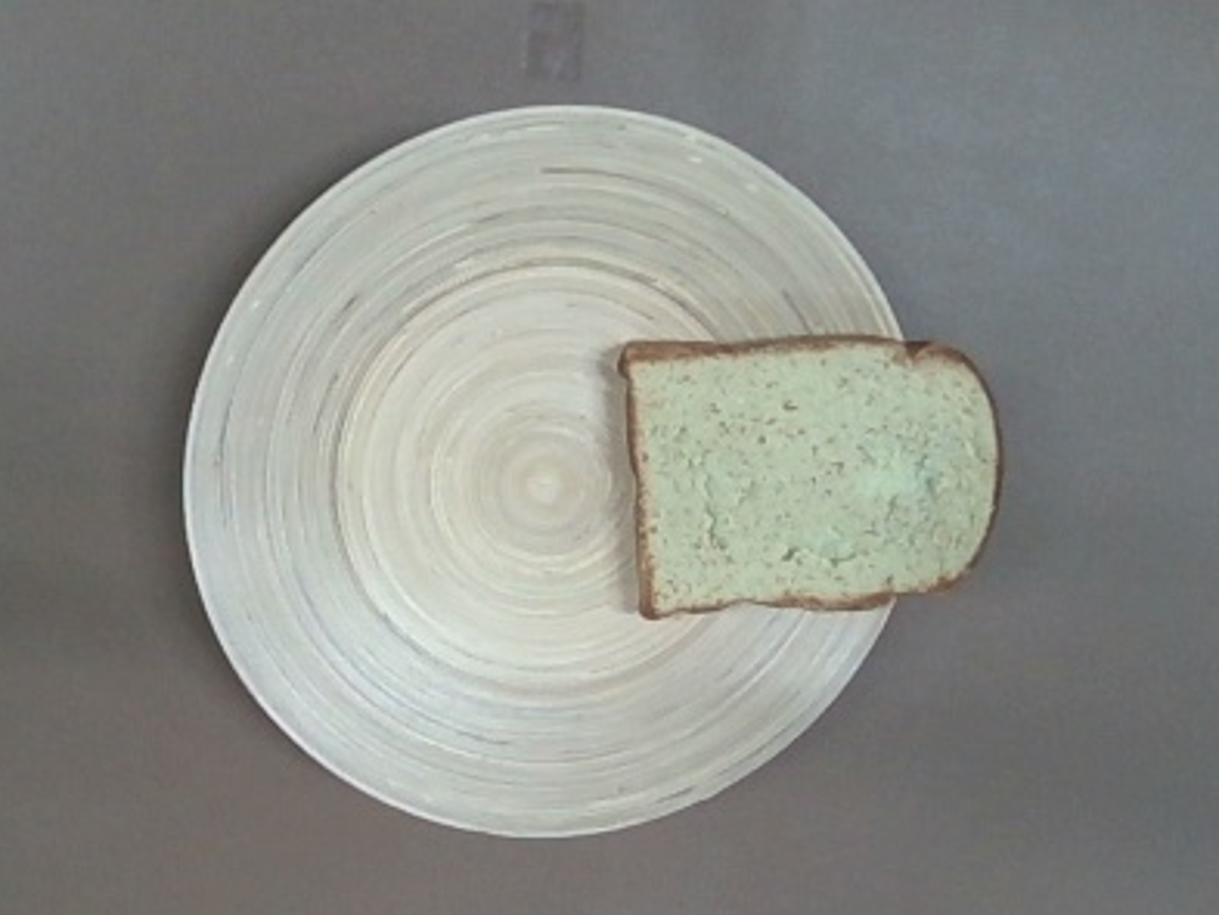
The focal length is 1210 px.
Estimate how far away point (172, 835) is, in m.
0.554
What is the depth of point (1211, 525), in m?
0.546
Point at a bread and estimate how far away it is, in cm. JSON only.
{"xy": [817, 473], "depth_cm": 47.8}
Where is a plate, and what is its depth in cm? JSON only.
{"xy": [410, 491], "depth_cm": 51.2}
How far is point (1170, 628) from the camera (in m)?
0.557
